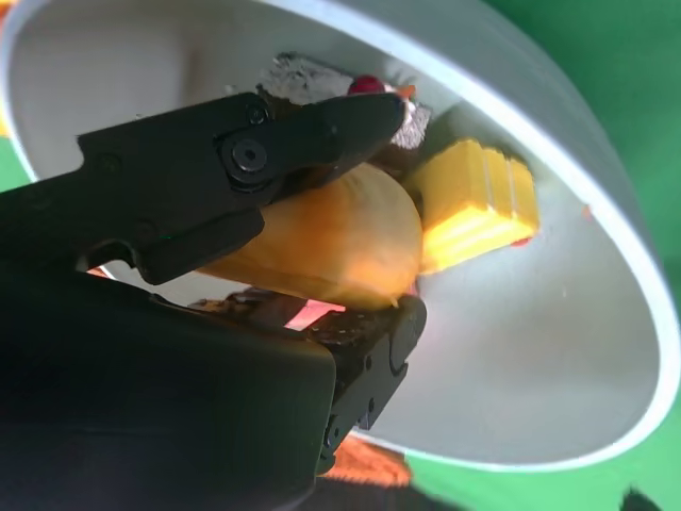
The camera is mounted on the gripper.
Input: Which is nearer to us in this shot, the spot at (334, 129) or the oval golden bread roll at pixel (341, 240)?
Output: That's the spot at (334, 129).
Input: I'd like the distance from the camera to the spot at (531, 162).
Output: 14.6 cm, roughly.
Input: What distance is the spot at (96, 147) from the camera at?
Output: The spot at (96, 147) sits about 6.6 cm away.
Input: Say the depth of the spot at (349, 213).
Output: 11.6 cm from the camera.
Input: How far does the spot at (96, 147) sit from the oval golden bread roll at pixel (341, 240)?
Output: 6.4 cm or so.
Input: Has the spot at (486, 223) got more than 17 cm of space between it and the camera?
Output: No.
